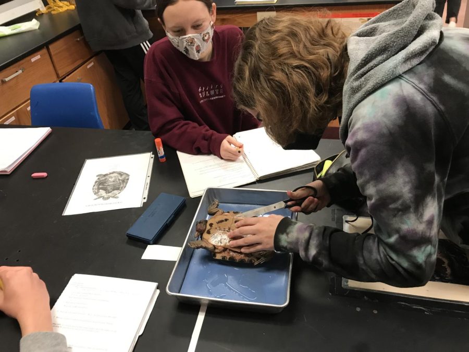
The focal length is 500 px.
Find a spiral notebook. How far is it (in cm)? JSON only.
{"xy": [245, 166], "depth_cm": 155.3}
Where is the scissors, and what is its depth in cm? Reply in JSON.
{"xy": [280, 203], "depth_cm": 132.8}
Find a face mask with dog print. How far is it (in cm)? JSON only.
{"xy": [193, 42], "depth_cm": 163.7}
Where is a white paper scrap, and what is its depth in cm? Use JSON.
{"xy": [161, 252], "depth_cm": 128.8}
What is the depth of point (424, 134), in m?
0.954
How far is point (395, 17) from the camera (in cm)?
105.0
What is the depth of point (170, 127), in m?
1.710
